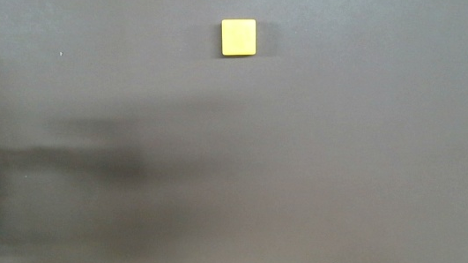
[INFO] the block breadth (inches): 2.1
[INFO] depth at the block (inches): 20.1
